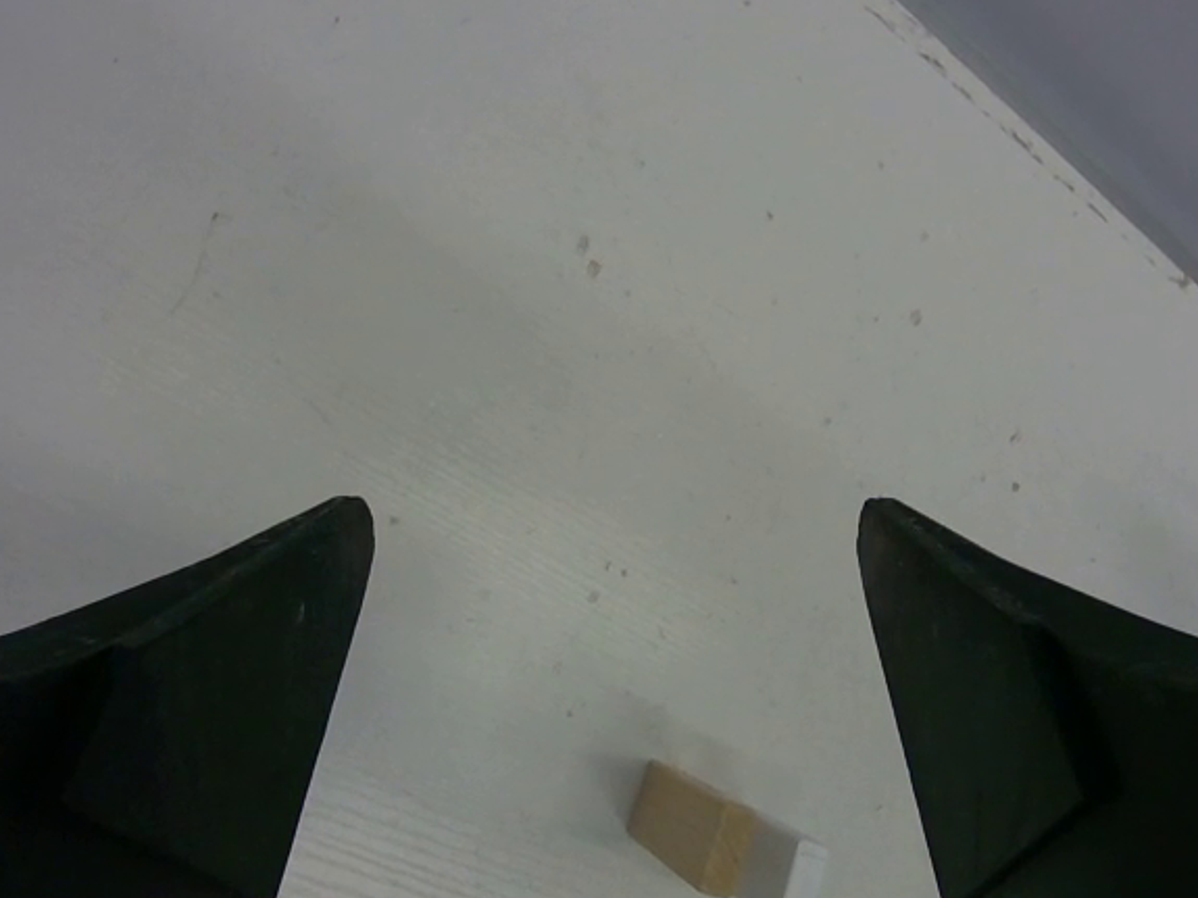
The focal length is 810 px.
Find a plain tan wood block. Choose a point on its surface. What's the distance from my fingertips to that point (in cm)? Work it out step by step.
Where the fingertips would meet: pixel (605, 557), depth ~ 14.8 cm
Plain tan wood block: pixel (694, 828), depth ~ 28.9 cm
Ahead = object depth - fingertip depth = 28.9 - 14.8 = 14.1 cm
Right of the fingertips ~ 2.4 cm
Down from the fingertips ~ 12.0 cm
Total distance = sqrt(ahead**2 + right**2 + down**2) = sqrt(14.1**2 + 2.4**2 + 12.0**2) = 18.7 cm
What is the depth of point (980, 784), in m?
0.097
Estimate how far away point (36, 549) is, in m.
0.252
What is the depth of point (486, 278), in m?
0.327
